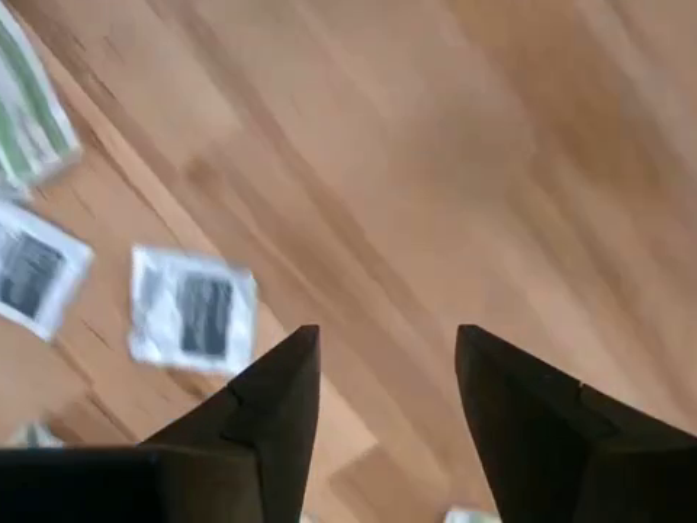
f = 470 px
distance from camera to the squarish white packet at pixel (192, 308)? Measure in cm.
20.6 cm
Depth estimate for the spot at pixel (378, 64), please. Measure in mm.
182 mm
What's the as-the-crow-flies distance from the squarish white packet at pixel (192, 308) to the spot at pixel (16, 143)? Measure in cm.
10.3 cm
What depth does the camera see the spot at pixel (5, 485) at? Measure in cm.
3.6 cm
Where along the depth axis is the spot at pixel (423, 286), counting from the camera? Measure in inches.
7.7 in
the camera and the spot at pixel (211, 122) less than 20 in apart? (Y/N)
Y
